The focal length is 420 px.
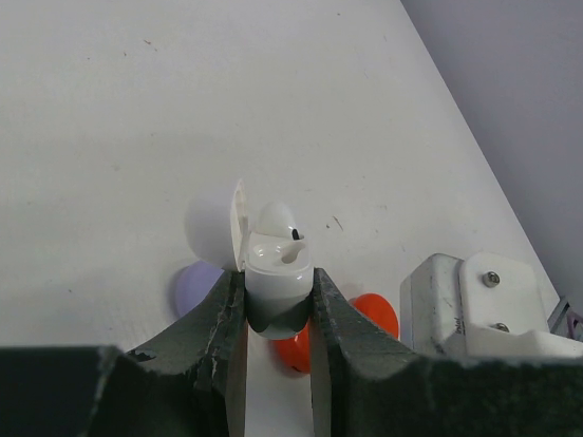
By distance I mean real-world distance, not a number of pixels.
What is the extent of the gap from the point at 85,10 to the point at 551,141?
2.380 ft

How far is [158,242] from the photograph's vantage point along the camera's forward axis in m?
0.253

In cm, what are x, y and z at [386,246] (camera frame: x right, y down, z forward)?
(9.5, 2.8, 41.8)

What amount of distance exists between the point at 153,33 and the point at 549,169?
0.682 m

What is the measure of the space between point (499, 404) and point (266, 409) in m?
0.248

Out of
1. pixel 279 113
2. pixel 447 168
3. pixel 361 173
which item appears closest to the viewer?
pixel 279 113

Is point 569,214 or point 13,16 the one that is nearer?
point 13,16

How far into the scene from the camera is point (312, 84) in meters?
0.454

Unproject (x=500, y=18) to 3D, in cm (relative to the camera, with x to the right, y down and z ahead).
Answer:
(36.6, -35.1, 73.6)

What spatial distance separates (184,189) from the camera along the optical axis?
0.927 feet

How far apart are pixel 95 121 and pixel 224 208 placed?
0.600 ft

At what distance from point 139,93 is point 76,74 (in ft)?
0.138

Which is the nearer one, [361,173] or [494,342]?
[494,342]

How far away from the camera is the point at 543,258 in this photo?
0.744 meters

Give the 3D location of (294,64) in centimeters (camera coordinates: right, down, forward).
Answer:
(0.3, -16.5, 44.7)

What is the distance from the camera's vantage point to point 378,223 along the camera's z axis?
427mm

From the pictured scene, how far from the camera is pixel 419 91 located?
2.180 ft

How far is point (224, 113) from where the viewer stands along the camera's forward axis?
0.341m

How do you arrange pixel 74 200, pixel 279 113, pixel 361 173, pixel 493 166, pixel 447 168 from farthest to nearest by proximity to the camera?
1. pixel 493 166
2. pixel 447 168
3. pixel 361 173
4. pixel 279 113
5. pixel 74 200

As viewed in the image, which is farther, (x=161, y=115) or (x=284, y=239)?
(x=161, y=115)

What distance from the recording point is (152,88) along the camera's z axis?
0.987ft

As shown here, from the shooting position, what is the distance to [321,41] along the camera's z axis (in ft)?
1.677

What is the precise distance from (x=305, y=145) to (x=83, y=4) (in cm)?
21.0
